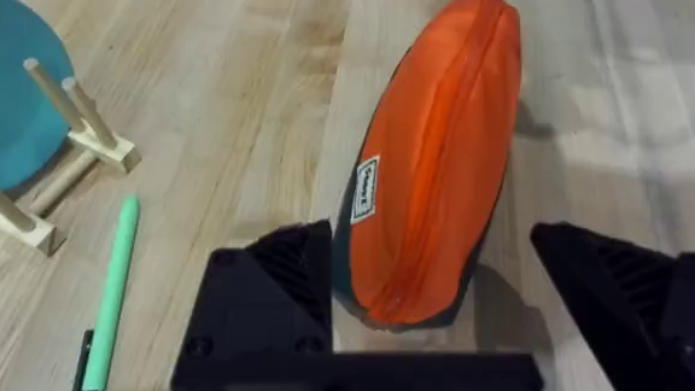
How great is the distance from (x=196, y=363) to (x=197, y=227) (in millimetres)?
156

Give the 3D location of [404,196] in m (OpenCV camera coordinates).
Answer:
(0.025, 0.000, 0.197)

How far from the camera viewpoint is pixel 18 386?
8.50 inches

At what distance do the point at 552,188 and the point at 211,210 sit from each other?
231 millimetres

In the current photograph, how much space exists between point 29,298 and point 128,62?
0.185 metres

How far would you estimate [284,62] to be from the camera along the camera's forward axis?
1.138ft

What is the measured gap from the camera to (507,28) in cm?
27.5

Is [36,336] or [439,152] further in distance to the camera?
[36,336]

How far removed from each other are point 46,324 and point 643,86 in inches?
18.06

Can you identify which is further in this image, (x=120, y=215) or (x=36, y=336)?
(x=120, y=215)

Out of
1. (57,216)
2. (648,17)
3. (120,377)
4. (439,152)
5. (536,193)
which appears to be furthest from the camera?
(648,17)

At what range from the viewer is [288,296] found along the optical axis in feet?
0.486

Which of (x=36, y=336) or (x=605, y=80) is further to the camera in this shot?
(x=605, y=80)

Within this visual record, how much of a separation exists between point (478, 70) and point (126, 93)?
24.4cm

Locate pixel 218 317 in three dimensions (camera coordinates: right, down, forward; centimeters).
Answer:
(-4.1, 3.9, 13.9)

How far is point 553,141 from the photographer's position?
1.086 feet

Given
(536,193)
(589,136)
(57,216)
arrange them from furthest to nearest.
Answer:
(589,136), (536,193), (57,216)

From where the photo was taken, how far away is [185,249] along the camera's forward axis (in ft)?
0.856

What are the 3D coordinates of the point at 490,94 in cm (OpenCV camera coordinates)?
(7.8, -5.5, 24.4)

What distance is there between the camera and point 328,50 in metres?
0.358

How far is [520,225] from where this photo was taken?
0.959 feet

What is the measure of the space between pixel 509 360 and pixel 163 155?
0.253m

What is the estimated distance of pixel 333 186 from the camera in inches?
11.53
